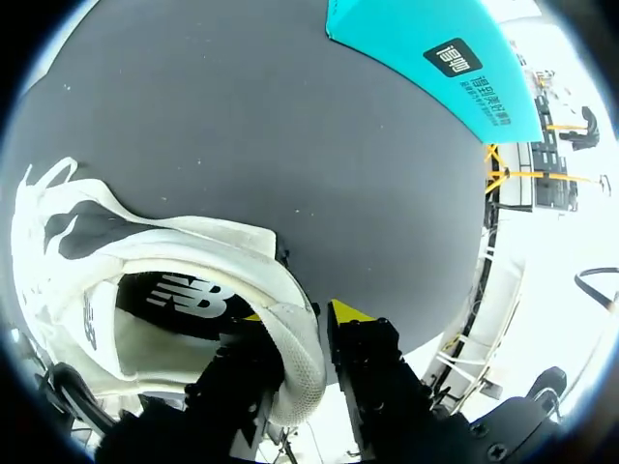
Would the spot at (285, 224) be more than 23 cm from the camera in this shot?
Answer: No.
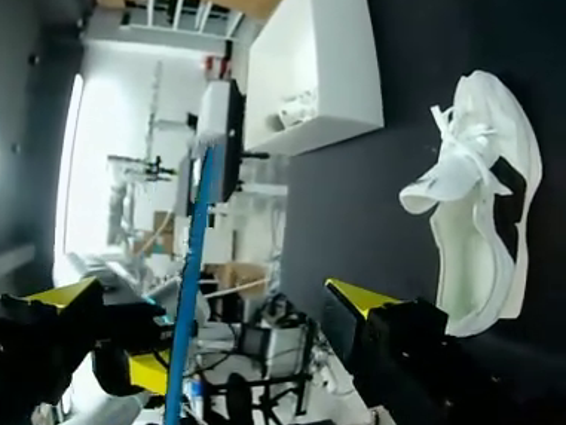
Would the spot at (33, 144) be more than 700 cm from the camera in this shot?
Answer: No.
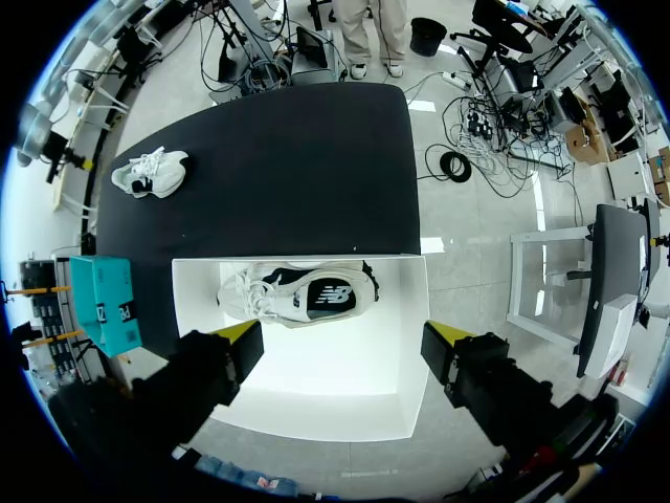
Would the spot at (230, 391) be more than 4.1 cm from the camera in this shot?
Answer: Yes.
